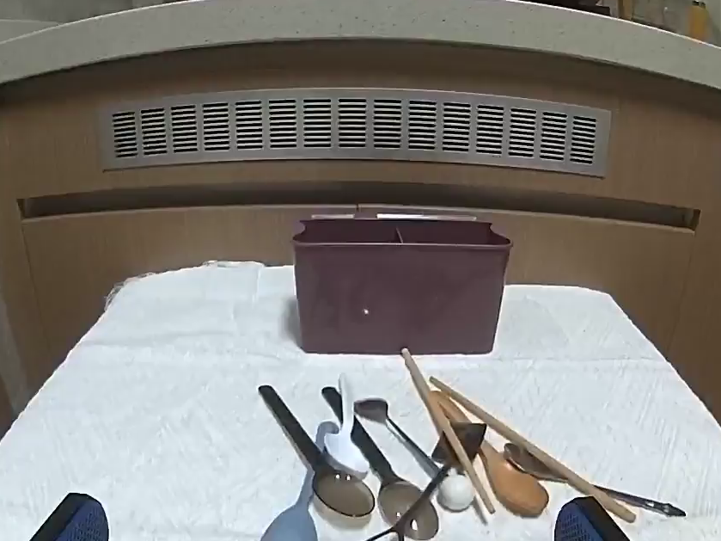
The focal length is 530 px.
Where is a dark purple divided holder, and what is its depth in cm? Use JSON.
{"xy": [377, 284], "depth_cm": 44.1}
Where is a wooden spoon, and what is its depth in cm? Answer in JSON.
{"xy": [521, 489], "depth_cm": 31.2}
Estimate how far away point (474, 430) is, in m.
0.358
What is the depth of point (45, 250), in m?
0.628
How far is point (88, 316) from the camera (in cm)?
67.1
